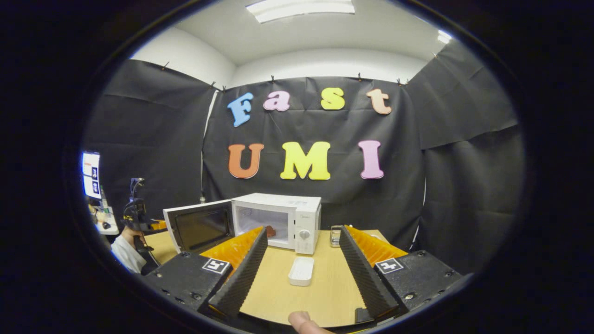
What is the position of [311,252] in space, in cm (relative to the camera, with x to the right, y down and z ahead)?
(5.2, 40.1, 54.0)

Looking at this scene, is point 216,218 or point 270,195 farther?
point 270,195

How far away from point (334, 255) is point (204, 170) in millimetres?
1162

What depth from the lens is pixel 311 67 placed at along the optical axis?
1.08 metres

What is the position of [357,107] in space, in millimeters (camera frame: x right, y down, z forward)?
(440, -534, 965)

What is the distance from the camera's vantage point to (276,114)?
1074 mm

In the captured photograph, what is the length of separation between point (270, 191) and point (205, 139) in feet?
2.52

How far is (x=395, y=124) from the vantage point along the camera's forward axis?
0.86 metres

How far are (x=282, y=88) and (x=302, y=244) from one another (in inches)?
49.68

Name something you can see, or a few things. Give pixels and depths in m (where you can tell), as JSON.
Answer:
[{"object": "small white dish", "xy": [301, 272], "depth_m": 0.388}, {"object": "wooden table", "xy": [320, 287]}, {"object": "white microwave", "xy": [278, 216], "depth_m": 0.864}]

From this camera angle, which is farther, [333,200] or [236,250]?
[333,200]

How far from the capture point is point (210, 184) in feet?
3.42

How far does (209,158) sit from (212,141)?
16.8cm

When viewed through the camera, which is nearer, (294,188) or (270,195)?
(270,195)

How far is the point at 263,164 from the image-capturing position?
3.487 feet

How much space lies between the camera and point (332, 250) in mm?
591

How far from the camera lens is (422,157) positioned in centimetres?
78.5

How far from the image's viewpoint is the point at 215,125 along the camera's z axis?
3.564ft
